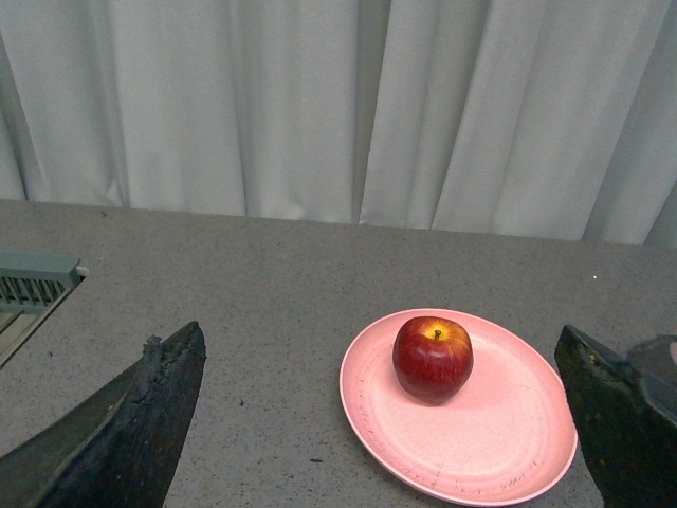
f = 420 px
> To center the gripper on the apple, go left or right?
Right
> Is the plate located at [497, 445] rightward of where the gripper currently is? Reply YES or NO.
YES
> how far ahead of the gripper tips is the plate along its axis
172 mm
> What is the vertical displacement of the apple from the gripper axis in the gripper frame?
Down by 207 mm
> In the wrist image, what vertical offset does the plate have from the end effector's pointing axis?
Down by 275 mm
> What's the approach distance from the fingertips to the apple?
212 mm
